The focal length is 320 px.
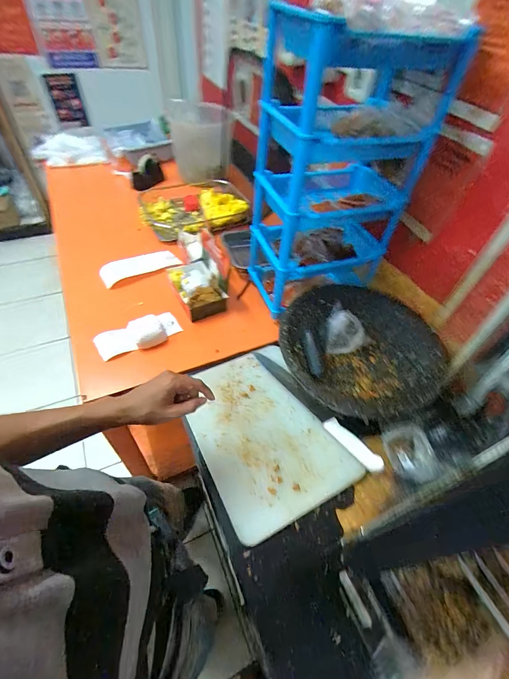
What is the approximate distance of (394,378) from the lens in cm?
69.0

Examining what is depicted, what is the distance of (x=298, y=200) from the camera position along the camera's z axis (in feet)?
2.354

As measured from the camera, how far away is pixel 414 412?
24.92 inches

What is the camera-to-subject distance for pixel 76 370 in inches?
67.77

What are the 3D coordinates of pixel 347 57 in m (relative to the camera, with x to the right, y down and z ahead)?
(0.164, -0.494, 0.553)

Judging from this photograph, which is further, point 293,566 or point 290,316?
point 290,316

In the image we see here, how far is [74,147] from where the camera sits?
1282mm

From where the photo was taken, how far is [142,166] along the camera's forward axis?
1322mm

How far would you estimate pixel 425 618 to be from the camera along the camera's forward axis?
391 mm

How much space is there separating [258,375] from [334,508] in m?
0.311

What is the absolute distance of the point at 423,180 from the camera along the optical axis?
26.79 inches

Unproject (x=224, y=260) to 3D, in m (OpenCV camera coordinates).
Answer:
(-0.075, -0.203, 0.816)

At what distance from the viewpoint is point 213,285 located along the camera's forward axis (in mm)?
876

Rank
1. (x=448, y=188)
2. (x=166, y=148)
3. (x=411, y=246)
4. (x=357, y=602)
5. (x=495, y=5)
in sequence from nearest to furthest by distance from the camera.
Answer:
(x=357, y=602) < (x=495, y=5) < (x=448, y=188) < (x=411, y=246) < (x=166, y=148)

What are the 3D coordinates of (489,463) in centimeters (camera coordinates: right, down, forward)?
(44.4, 23.5, 59.3)

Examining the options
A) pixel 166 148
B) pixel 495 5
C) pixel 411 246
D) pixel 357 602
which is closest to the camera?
pixel 357 602

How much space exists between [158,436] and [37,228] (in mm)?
1597

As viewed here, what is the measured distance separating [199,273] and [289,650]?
800 mm

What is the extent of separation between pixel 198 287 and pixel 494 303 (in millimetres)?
684

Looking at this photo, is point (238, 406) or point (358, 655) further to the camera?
point (238, 406)

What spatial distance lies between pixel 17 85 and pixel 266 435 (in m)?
2.526

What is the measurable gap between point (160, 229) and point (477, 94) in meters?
0.864

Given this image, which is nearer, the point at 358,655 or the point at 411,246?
the point at 358,655
